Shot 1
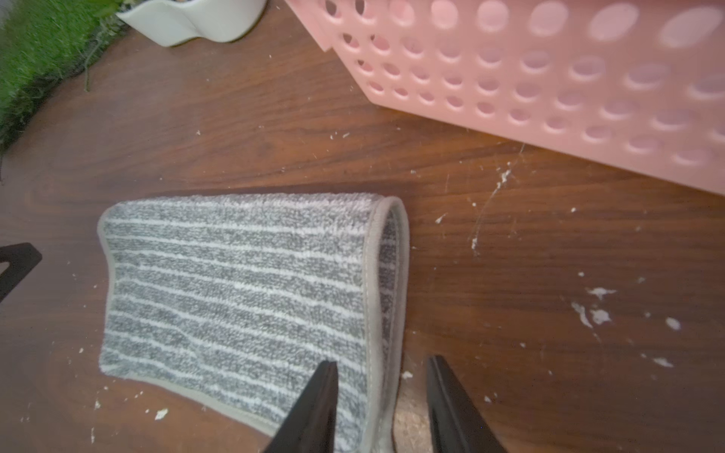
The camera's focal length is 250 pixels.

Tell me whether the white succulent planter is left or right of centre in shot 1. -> Left
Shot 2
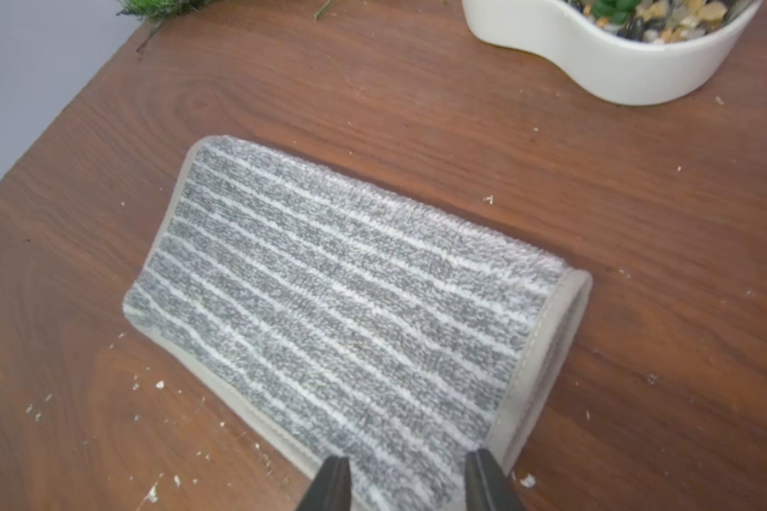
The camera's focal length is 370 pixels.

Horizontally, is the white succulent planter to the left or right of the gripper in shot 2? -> Right
